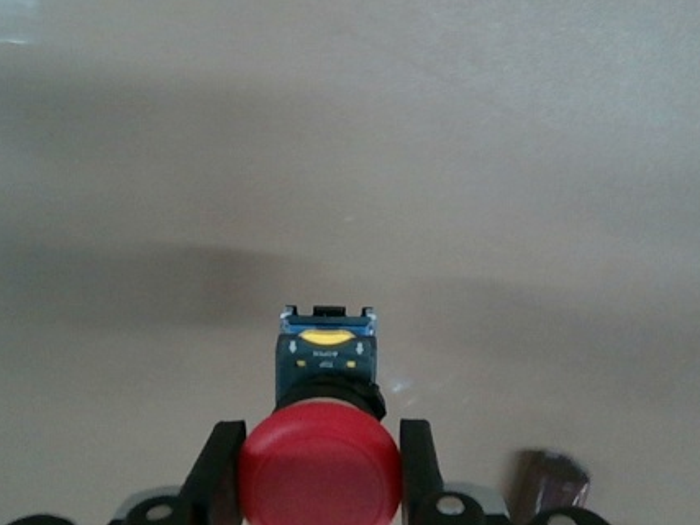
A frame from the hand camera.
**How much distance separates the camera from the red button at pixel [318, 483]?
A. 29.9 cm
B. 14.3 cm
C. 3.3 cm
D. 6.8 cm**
B.

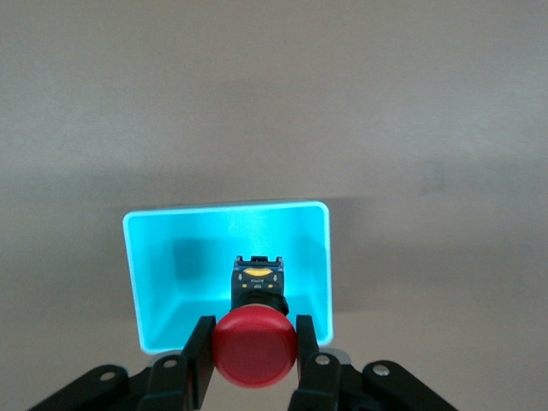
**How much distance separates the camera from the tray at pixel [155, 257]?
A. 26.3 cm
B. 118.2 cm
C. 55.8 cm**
A.

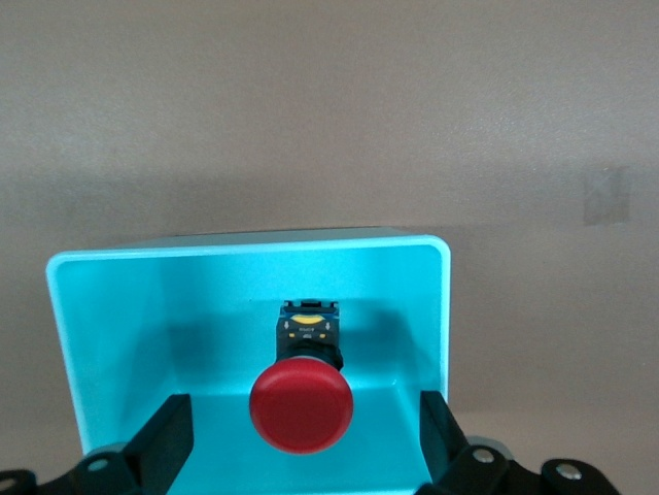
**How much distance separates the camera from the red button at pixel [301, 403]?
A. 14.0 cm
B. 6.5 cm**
A.

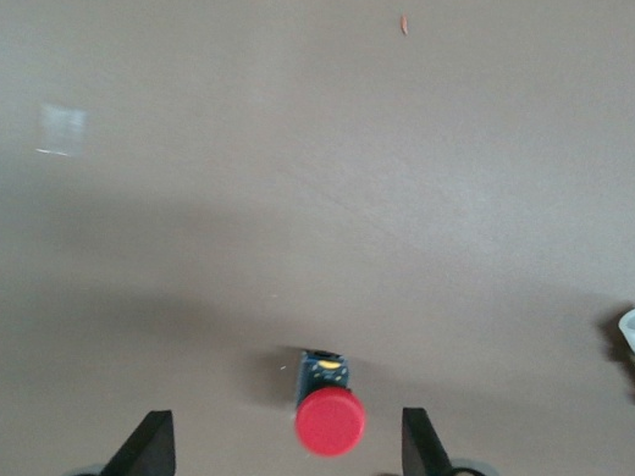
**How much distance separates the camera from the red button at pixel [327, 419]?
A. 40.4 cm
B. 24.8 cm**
B.

